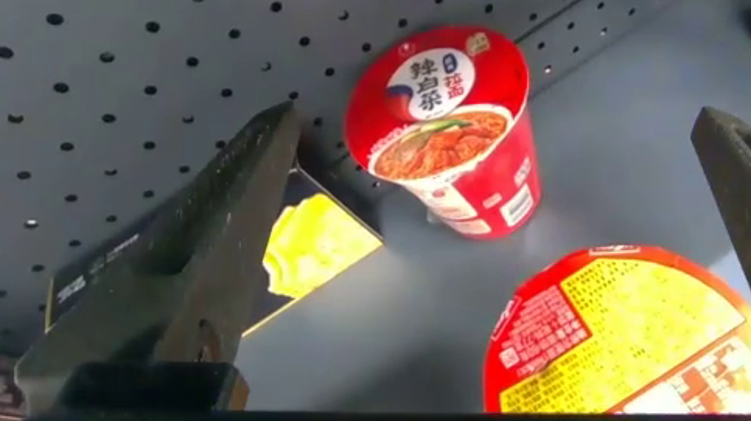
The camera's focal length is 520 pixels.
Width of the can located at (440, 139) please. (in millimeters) roughly 92 mm
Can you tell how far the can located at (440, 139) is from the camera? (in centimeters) I'd estimate 24.6 cm.
